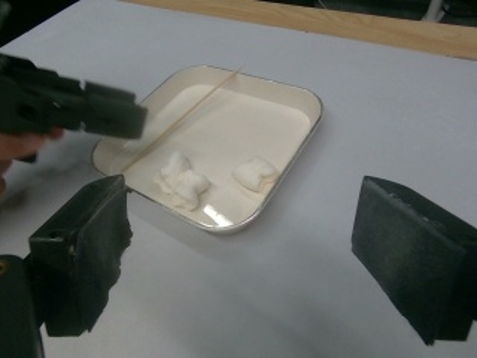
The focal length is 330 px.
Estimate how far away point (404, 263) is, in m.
0.08
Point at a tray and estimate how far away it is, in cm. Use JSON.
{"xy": [255, 120], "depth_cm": 27.8}
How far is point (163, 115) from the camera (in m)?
0.30
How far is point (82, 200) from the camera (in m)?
0.08
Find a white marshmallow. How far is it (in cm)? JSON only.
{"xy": [255, 173], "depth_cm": 22.8}
